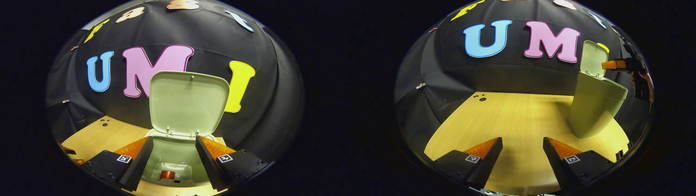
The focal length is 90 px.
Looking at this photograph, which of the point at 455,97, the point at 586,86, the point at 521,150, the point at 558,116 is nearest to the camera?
the point at 586,86

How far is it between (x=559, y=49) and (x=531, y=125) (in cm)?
52.9

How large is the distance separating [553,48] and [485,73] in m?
0.49

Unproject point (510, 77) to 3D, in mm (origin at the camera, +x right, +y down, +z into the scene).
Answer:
(-79, -179, 577)

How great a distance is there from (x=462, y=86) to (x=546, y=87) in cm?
68.4

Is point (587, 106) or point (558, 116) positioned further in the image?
point (558, 116)

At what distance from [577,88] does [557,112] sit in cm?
22.4

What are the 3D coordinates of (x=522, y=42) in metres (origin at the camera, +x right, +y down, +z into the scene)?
(-0.001, -0.394, 0.411)

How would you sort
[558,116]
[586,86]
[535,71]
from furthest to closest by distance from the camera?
[535,71]
[558,116]
[586,86]

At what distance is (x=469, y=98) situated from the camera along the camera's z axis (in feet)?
2.01

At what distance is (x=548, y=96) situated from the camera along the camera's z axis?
67.8 cm

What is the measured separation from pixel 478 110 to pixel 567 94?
2.200ft

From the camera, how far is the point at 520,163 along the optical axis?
22.5 cm

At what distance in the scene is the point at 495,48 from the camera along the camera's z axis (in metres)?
0.42

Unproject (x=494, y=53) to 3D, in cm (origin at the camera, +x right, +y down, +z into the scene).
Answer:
(-17.4, -32.7, 44.8)

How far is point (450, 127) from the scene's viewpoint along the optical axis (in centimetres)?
32.8

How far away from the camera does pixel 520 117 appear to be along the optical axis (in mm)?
459

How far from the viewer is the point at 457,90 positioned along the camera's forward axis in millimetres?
597

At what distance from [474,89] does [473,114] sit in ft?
0.96

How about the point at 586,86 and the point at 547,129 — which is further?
the point at 547,129

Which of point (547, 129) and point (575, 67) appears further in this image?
point (575, 67)

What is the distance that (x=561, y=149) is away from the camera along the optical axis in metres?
0.10

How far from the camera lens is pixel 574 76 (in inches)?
20.75
